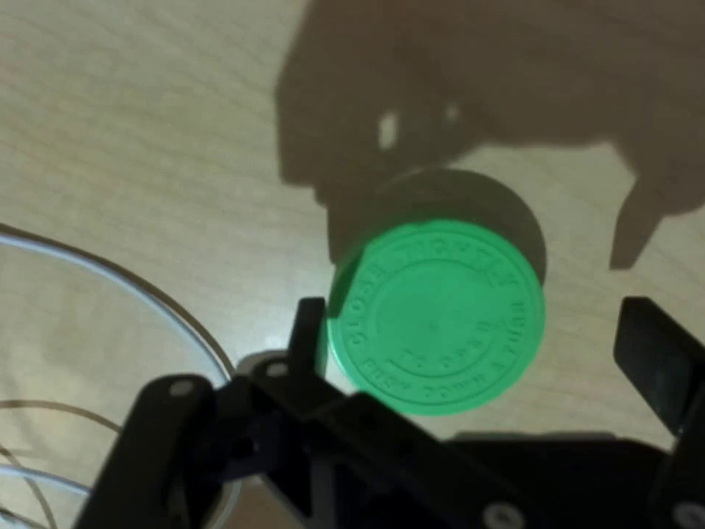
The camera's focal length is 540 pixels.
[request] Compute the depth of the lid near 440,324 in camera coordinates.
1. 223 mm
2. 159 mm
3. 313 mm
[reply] 2
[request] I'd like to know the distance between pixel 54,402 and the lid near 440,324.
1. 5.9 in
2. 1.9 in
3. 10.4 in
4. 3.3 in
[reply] 1
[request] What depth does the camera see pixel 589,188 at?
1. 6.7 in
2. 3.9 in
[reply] 1
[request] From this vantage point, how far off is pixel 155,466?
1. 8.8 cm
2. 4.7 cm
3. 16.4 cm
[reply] 1
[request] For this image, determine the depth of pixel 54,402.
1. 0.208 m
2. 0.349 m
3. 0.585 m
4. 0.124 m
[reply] 1
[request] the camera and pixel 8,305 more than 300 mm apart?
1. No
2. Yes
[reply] 1
